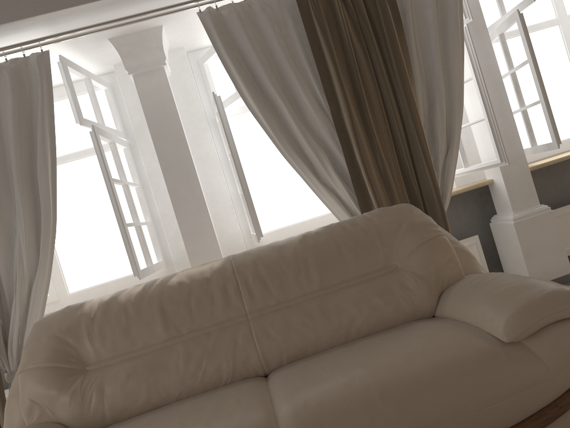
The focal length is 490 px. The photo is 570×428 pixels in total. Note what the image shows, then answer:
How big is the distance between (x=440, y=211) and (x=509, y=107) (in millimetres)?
1103

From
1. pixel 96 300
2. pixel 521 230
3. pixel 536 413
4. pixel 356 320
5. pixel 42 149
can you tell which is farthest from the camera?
pixel 521 230

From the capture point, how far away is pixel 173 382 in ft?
5.94

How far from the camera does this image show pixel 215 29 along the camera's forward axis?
2713 mm

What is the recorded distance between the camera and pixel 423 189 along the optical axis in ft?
9.14

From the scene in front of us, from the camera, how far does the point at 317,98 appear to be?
2.79 metres

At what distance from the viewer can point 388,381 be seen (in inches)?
56.6

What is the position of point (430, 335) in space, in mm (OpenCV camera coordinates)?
(484, 405, 1643)

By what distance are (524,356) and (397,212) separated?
868 millimetres

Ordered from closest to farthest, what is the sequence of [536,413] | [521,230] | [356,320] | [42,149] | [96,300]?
[536,413] < [356,320] < [96,300] < [42,149] < [521,230]

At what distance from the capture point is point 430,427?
137 cm

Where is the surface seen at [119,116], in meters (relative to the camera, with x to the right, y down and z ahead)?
(-1.16, -0.68, 3.45)

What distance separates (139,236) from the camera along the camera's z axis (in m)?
3.13

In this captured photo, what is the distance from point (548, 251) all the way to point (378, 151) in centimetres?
147

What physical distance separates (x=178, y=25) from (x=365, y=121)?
133cm

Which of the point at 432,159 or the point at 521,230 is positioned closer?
the point at 432,159

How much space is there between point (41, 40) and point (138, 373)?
1.81 meters

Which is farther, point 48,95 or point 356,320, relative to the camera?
point 48,95

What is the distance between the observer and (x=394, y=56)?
274cm

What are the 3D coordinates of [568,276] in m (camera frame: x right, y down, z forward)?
(1.87, 0.41, 3.26)

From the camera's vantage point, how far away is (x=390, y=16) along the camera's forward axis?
275cm

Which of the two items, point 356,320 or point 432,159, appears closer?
point 356,320

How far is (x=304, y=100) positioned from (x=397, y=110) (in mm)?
531
